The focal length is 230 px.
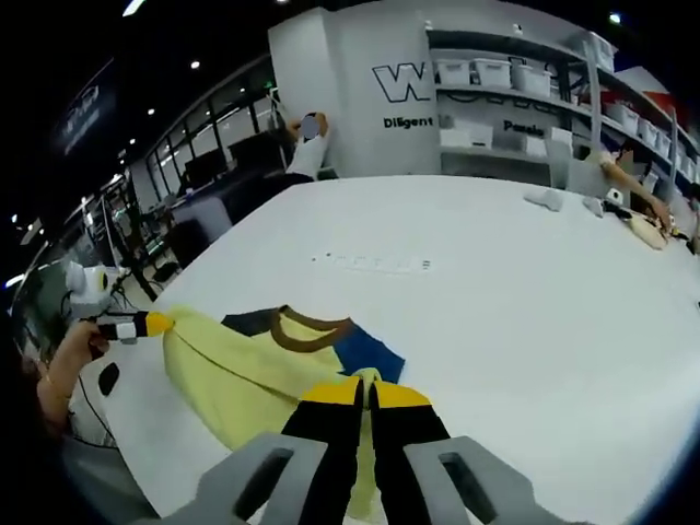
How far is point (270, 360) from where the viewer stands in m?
0.236

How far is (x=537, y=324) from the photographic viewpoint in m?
0.259

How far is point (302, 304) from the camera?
0.377 meters

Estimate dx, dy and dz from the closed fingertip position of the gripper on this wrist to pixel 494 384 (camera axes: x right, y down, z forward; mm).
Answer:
(142, 73, 86)

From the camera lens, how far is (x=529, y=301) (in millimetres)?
294

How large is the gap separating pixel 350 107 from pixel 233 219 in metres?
1.716

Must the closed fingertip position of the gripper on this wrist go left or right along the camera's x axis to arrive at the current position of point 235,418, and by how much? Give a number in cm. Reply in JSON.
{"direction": "left", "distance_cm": 15.1}

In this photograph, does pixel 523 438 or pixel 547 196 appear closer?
pixel 523 438

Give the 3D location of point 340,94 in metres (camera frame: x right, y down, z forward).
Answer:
(-0.230, -1.862, 1.863)

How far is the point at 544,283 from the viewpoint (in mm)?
312

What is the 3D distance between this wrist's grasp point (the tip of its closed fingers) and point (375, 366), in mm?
144

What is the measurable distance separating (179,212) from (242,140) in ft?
5.244

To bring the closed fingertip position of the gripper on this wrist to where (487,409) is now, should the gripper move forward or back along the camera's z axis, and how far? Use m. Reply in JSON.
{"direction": "forward", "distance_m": 0.066}

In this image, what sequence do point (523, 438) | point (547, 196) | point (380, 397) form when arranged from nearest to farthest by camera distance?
point (380, 397), point (523, 438), point (547, 196)

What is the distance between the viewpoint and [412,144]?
217.4 centimetres

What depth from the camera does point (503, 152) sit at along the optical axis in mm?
1440

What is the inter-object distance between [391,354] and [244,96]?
4.169m

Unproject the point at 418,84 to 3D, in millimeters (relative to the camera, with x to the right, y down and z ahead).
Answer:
(568, -1939, 1730)

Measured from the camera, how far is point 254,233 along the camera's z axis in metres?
0.661

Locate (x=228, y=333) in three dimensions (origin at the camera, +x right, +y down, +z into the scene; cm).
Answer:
(-18.0, 7.9, 26.3)

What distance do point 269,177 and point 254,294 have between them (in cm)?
189.6

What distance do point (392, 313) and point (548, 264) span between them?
0.329 meters

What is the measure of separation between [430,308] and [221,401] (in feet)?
1.005

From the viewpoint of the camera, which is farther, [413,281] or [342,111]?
[342,111]

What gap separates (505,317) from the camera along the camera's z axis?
0.929ft

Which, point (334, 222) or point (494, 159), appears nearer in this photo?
point (334, 222)

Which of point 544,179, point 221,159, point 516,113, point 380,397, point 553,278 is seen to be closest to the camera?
point 380,397
